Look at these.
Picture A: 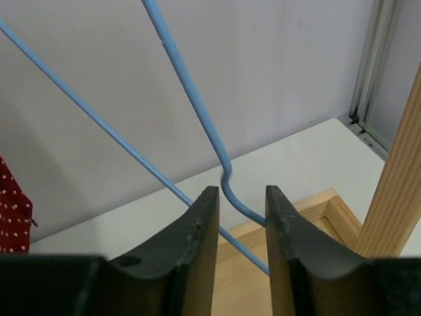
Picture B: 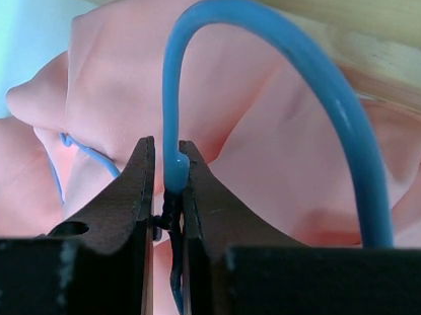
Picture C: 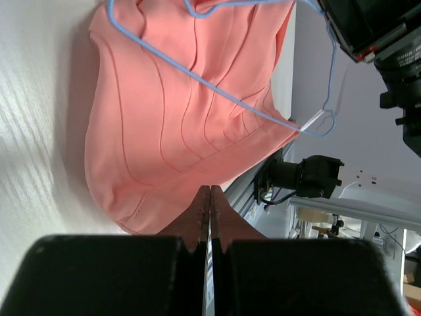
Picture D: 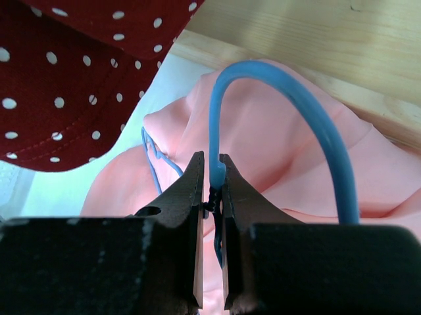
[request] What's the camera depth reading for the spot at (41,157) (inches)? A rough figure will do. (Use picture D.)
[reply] Approximately 3 inches
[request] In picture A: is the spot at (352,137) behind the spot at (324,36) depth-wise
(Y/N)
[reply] Y
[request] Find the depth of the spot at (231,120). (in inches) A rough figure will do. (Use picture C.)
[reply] Approximately 12 inches
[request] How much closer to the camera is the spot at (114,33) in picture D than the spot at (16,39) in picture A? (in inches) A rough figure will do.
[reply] 12 inches
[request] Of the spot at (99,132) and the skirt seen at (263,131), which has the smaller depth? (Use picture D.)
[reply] The spot at (99,132)
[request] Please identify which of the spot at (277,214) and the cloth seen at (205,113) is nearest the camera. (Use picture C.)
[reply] The cloth seen at (205,113)
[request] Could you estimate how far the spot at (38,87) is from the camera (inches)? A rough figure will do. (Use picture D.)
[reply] Approximately 3 inches
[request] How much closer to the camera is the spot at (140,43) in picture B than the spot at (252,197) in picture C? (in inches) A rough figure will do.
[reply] 11 inches
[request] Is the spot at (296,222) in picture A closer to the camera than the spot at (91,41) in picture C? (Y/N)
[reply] Y
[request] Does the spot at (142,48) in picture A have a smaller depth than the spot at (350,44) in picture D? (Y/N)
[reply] N
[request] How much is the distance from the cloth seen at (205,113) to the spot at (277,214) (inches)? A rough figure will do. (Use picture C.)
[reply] Approximately 23 inches
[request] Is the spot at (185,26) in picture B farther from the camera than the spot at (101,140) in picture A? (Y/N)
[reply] N
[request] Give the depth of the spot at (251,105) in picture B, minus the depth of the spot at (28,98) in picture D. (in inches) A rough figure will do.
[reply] 7 inches
